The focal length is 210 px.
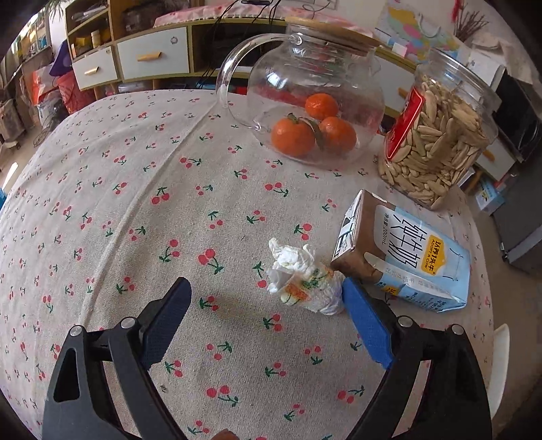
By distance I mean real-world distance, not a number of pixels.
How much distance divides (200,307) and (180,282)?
0.079 feet

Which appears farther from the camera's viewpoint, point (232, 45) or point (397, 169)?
point (232, 45)

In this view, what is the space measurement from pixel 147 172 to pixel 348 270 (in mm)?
172

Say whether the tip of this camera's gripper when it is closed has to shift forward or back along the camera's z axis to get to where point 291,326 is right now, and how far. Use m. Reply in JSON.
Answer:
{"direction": "back", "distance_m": 0.018}

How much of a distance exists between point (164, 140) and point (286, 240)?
0.153 m

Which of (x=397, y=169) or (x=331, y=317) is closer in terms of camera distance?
(x=331, y=317)

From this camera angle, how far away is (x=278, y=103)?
0.489 feet

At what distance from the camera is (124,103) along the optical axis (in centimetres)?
22.4

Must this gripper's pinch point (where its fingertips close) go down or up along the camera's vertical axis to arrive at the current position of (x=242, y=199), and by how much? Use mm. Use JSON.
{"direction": "up", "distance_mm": 53}

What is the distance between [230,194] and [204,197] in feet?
0.064

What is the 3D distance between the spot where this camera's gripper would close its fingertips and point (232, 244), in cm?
3.1

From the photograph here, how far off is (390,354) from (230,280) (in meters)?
0.097

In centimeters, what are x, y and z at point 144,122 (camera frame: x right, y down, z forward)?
(-14.3, -12.0, 19.3)

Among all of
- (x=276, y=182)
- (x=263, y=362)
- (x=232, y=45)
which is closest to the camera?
(x=263, y=362)

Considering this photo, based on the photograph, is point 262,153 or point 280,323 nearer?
point 280,323

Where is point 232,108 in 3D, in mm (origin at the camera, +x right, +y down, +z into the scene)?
(-41, -137, 218)

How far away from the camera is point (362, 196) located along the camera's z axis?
0.407 ft

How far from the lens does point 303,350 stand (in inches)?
4.15

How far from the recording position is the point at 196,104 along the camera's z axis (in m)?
0.214

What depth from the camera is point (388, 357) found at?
2.22 inches

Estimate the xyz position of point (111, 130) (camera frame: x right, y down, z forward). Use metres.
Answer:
(-0.193, -0.117, 0.187)

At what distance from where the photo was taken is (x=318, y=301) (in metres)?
0.107

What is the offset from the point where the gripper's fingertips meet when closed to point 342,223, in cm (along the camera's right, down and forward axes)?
(5.8, -3.5, 2.2)

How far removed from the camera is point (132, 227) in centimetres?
12.9

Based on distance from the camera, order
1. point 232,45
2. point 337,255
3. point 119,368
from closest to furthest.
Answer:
point 119,368
point 337,255
point 232,45

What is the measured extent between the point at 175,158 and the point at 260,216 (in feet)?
0.308

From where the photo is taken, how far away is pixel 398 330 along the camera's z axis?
63mm
